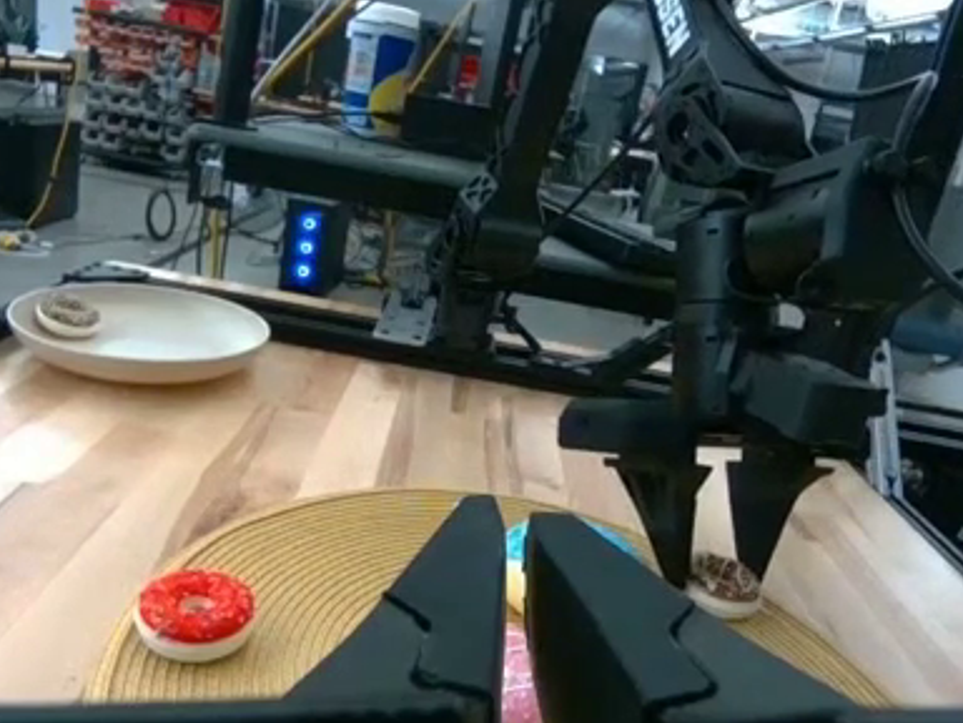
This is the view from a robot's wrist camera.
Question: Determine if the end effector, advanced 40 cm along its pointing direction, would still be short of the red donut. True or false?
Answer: false

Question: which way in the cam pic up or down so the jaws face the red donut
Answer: down

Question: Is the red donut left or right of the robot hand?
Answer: left

